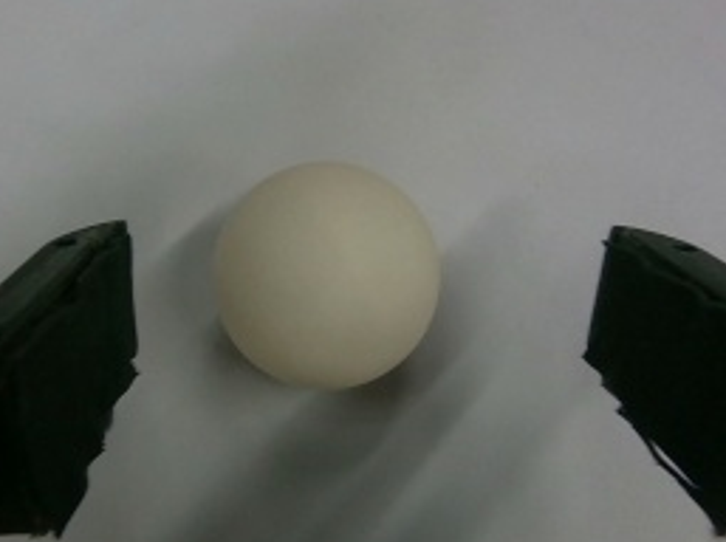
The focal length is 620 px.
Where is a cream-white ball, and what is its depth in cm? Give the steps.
Pixel: (326, 278)
Endpoints: (327, 162), (327, 388)
Apparent span = 388 − 162 = 226 px
Physical span ≈ 3.8 cm
Distance = focal length × physical span ÷ apparent span = 620 × 3.8 ÷ 226 = 10.4 cm
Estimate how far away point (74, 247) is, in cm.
8.7
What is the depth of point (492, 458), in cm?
12.1
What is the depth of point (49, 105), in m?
0.142
